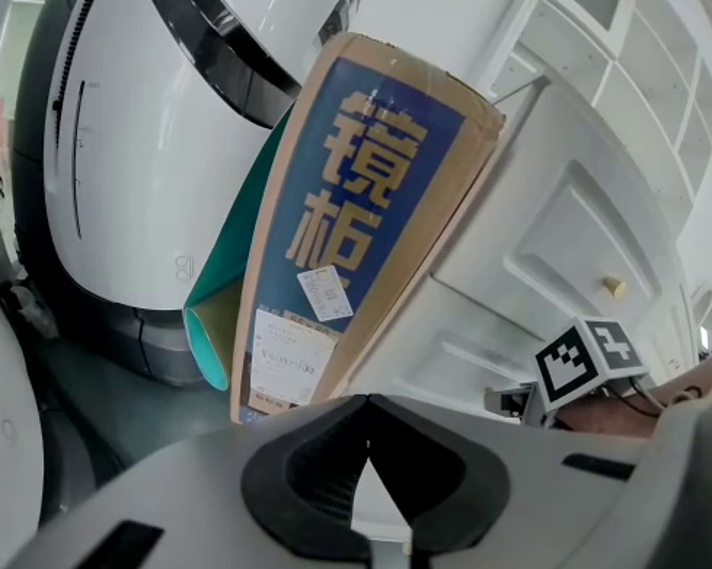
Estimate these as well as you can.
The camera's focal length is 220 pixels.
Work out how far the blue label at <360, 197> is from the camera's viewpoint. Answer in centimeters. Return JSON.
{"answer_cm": 17.1}
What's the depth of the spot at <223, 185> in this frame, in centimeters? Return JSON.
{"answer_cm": 28.3}
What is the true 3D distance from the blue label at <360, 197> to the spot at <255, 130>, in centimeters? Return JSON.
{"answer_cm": 24.4}
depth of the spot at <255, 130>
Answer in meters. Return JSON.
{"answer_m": 0.276}
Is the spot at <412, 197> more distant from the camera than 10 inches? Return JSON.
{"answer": false}
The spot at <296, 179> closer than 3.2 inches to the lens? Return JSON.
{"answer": false}
